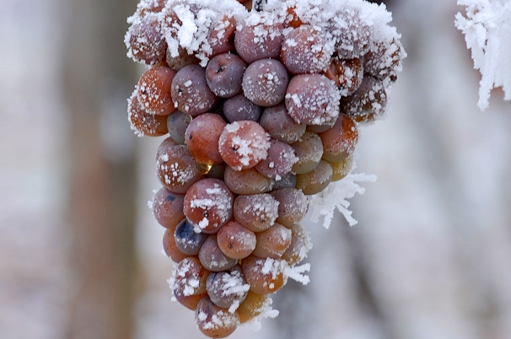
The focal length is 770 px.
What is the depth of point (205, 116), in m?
0.185
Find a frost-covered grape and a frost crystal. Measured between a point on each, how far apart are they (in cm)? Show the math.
Frost-covered grape: pixel (208, 205), depth ≈ 18.5 cm
Frost crystal: pixel (338, 198), depth ≈ 22.0 cm
Difference across the image ≈ 3.5 cm
Depth difference = 22.0 - 18.5 = 3.5 cm
Distance = √(difference across the image² + depth difference²) = √(3.5² + 3.5²) = 4.9 cm
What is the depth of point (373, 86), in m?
0.193
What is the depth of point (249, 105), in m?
0.185
